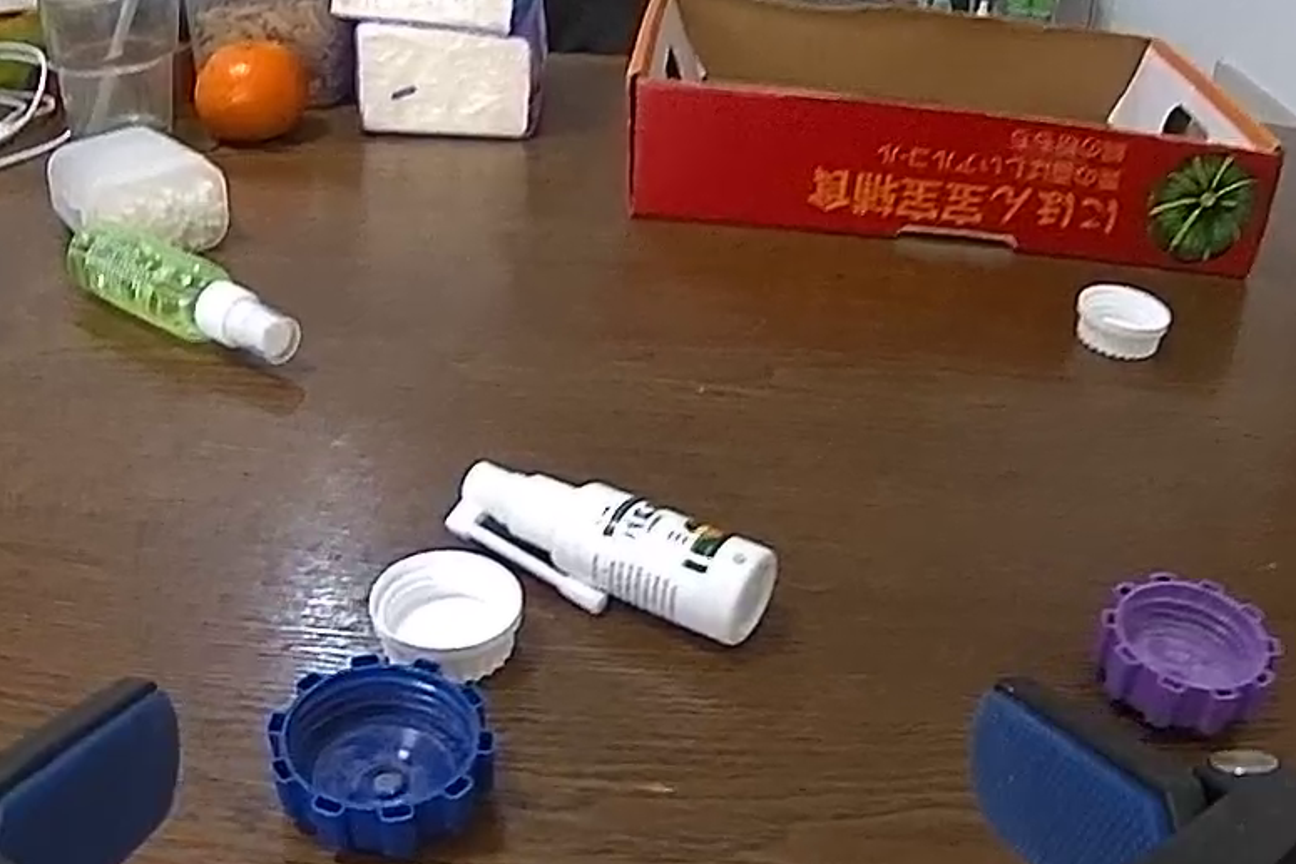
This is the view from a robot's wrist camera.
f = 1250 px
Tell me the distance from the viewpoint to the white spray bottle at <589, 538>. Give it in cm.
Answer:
35.0 cm
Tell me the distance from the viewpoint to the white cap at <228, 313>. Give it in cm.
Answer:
46.0 cm
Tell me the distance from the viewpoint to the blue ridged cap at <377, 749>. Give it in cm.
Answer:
30.1 cm
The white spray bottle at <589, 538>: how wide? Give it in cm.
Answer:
3.6 cm
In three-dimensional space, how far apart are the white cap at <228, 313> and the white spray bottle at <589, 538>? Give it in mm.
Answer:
188 mm
